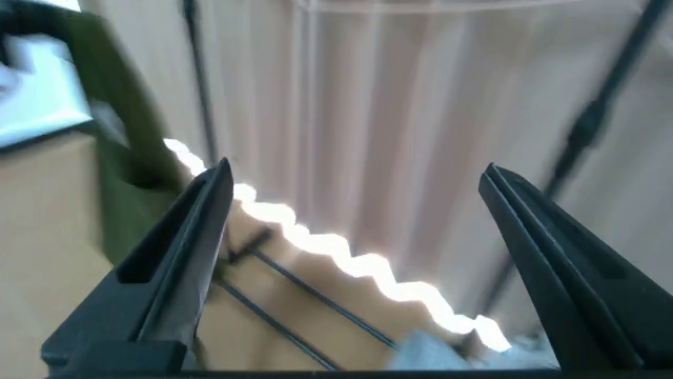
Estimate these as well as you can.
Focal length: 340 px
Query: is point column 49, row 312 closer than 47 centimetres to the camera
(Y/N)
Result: N
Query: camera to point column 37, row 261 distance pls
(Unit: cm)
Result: approximately 109.3 centimetres
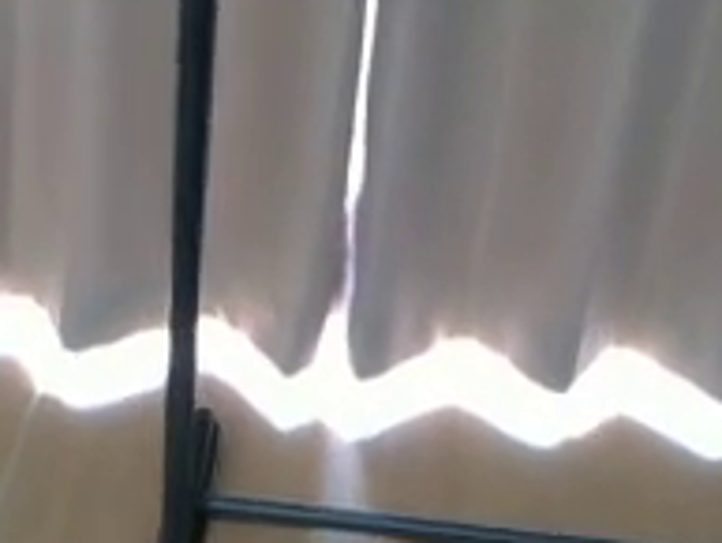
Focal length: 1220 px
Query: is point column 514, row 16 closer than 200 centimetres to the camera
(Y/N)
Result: Y
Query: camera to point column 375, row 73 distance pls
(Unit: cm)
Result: approximately 103.0 centimetres
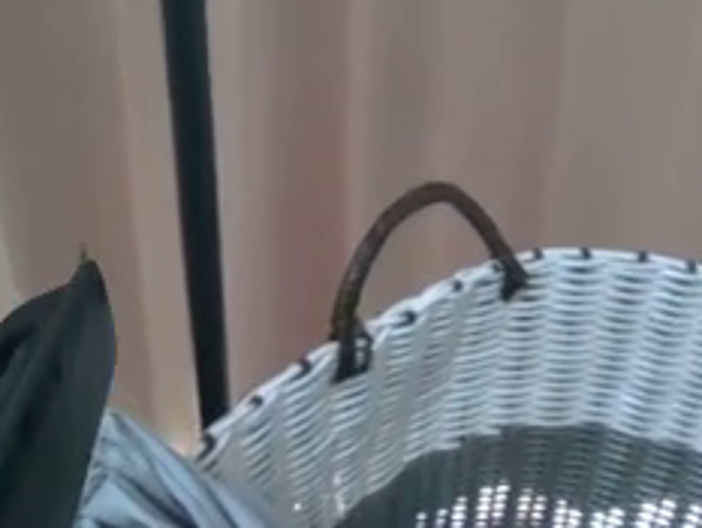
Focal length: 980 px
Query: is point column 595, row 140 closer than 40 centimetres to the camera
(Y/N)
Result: N
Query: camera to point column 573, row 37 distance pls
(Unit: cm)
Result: approximately 77.8 centimetres
